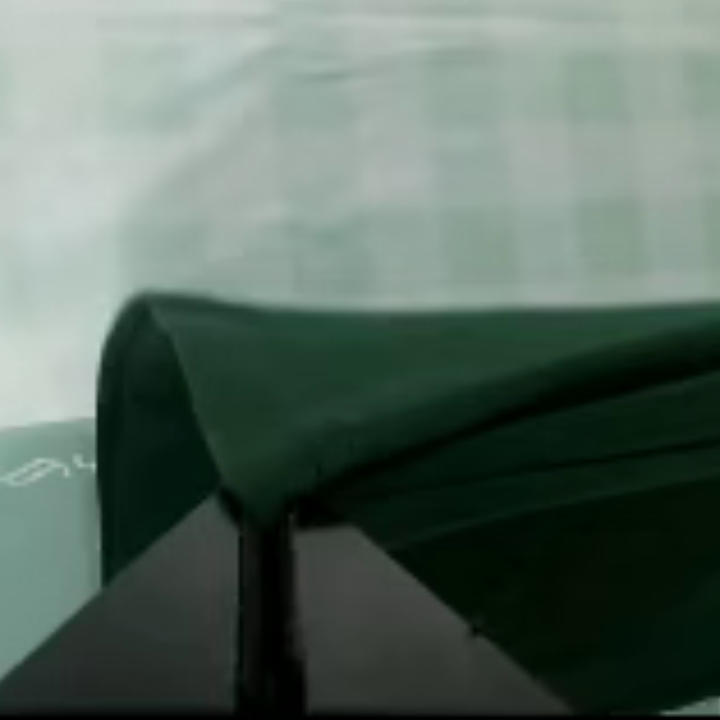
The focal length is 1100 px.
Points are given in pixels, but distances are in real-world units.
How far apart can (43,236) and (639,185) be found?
29.7cm

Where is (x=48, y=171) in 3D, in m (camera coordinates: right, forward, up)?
(-0.128, 0.445, 0.077)

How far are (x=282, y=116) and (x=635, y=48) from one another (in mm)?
197

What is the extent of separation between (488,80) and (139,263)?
0.640 ft

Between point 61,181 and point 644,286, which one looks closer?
point 61,181

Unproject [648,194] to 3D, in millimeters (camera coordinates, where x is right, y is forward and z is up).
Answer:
(145, 564, 83)

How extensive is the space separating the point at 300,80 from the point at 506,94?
10.6cm

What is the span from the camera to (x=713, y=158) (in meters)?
0.582

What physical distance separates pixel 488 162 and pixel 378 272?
0.081 meters

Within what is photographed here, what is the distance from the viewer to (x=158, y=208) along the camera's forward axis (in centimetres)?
46.2

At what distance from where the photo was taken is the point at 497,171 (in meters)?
0.530

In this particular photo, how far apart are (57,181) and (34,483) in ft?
0.408

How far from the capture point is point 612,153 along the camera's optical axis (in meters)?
0.557

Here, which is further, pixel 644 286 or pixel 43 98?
pixel 644 286

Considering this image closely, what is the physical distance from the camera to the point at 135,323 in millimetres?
443

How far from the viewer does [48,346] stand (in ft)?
1.438

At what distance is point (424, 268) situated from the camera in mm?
510

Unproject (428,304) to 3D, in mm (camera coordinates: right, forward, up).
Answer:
(31, 510, 25)

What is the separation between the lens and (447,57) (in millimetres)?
524

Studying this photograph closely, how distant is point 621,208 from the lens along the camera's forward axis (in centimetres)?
55.7
